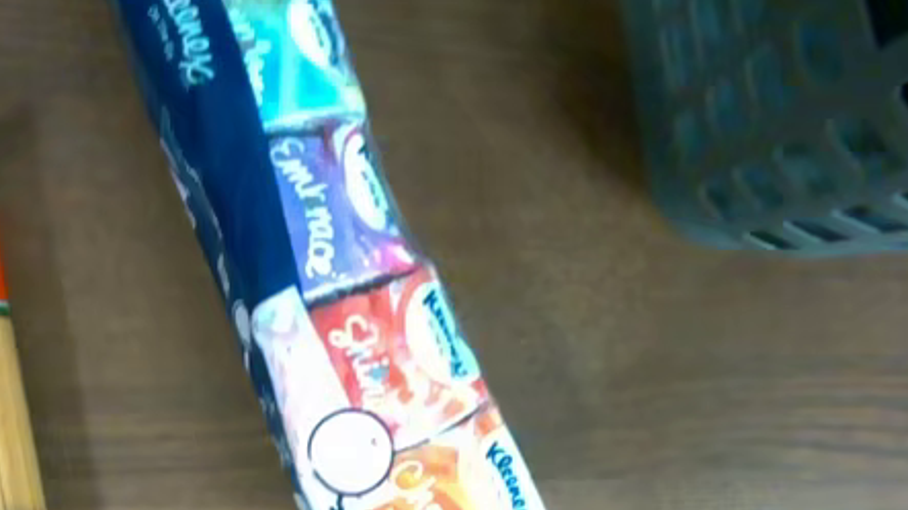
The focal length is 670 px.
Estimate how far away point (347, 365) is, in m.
0.21
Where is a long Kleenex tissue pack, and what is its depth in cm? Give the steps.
Pixel: (415, 488)
Opposite edges: (226, 301), (404, 228)
Size in the image = √((404 - 226)² + (301 - 228)²) = 192 px
Actual size ≈ 6.6 cm
Distance from the camera = focal length · actual size / size in the image = 670 · 6.6 / 192 = 23.0 cm
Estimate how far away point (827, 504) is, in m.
0.30
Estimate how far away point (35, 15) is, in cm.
26.8
